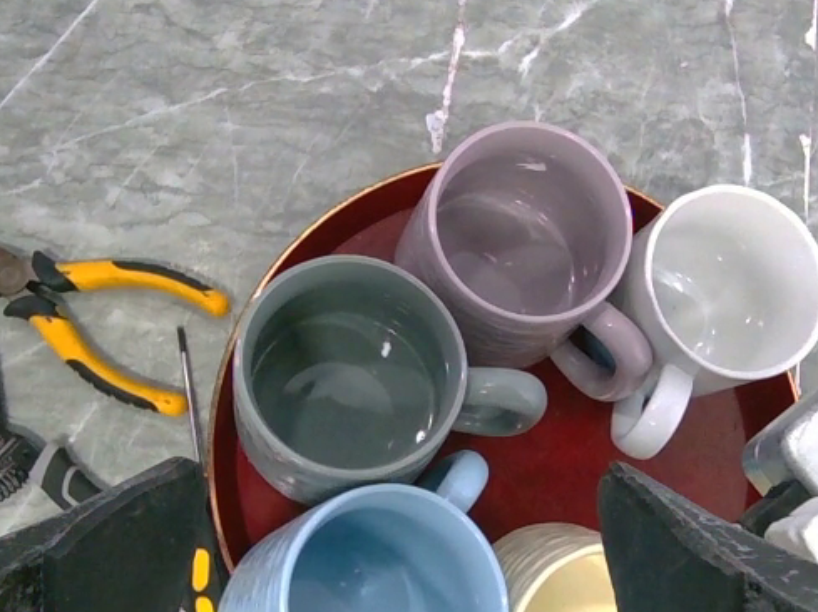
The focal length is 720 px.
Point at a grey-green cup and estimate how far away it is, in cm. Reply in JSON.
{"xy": [347, 375], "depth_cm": 36.3}
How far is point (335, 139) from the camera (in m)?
0.393
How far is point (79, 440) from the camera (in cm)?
34.9
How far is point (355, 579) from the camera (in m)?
0.341
